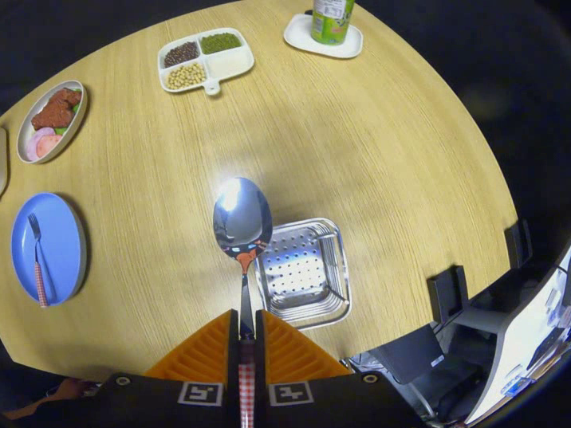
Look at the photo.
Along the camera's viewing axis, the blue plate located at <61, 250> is 287 millimetres out.
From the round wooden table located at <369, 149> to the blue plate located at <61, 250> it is 479 millimetres.
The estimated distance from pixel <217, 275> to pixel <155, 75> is 391 millimetres.
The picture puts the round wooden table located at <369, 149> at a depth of 324 millimetres.
